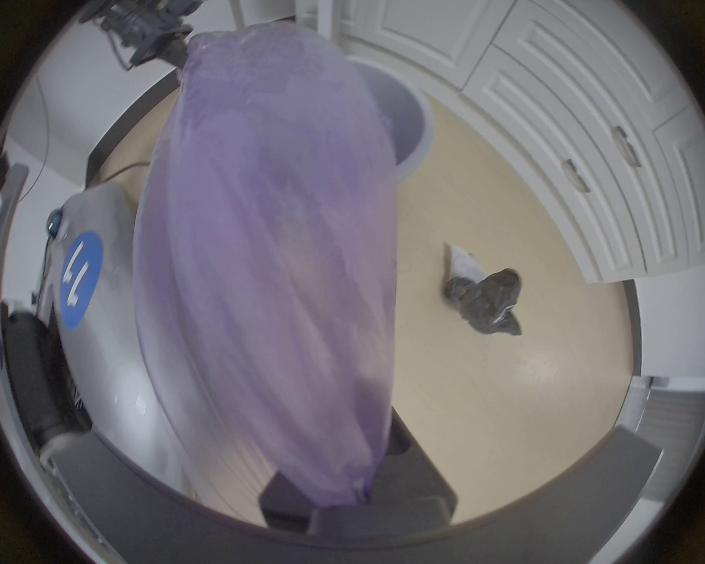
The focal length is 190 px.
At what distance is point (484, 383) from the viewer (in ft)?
1.145

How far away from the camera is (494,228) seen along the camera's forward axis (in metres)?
0.392

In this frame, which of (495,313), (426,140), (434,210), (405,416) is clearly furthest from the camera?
(434,210)

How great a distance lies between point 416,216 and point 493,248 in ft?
0.686

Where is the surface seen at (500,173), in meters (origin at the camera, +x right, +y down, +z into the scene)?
(0.431, -0.316, 0.419)

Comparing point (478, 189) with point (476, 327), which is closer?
point (476, 327)

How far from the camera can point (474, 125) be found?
1.382 ft

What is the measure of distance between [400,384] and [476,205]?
0.442m

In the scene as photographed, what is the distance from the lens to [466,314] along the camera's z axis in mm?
266

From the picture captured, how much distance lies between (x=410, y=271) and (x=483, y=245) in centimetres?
20.2

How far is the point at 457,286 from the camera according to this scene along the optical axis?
317 mm

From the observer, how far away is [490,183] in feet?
1.342

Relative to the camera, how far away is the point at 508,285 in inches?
8.47

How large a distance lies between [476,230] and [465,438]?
1.622 ft

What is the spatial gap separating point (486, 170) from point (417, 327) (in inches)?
18.58

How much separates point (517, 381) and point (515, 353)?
7.9cm

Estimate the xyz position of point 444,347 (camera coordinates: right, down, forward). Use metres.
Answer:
(0.188, 0.132, 0.352)

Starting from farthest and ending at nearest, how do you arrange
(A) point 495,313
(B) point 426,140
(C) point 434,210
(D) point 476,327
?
(C) point 434,210, (D) point 476,327, (A) point 495,313, (B) point 426,140

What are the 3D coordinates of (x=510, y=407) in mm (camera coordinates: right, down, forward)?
(411, 323, 346)

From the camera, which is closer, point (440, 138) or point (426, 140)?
point (426, 140)

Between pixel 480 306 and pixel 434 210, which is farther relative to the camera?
pixel 434 210

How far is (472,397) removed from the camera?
34.4 centimetres

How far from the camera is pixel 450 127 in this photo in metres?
0.423
